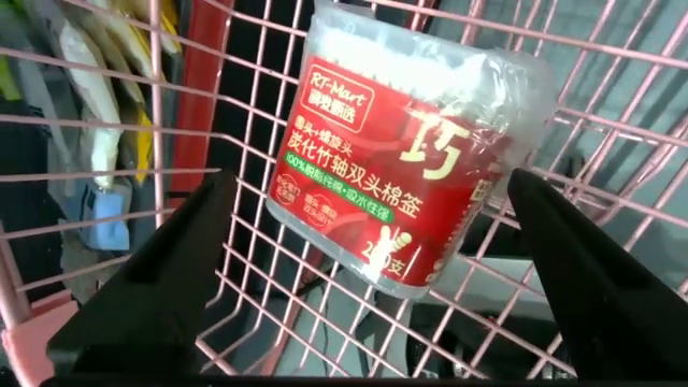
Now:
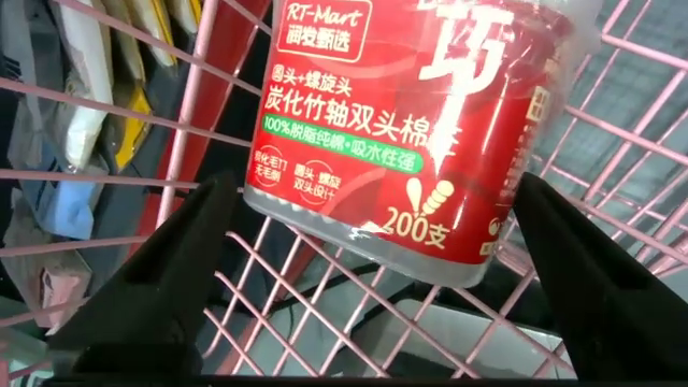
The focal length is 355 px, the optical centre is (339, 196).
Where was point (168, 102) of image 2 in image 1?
[166, 117]
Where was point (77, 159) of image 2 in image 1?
[104, 180]
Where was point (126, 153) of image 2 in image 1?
[142, 168]
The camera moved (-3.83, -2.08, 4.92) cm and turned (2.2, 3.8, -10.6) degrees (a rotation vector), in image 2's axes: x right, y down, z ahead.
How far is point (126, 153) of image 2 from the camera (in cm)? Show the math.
Match in image 1: (142, 168)
Lens distortion: small
Corrected for the turn = (142, 168) rotated by (-2.2, -3.8, 10.6) degrees = (119, 142)
Shift in y = 142 - 153 = -11 px
Pixels from centre = 142 - 196 = -54 px
Depth = (focal length * move down - pixels from centre * move ahead) / shift = (355 * (-2.08) - (-54) * 4.92) / (-11) = (-738.4 - (-265.68)) / (-11) = -472.72 / (-11) = 43.0 cm
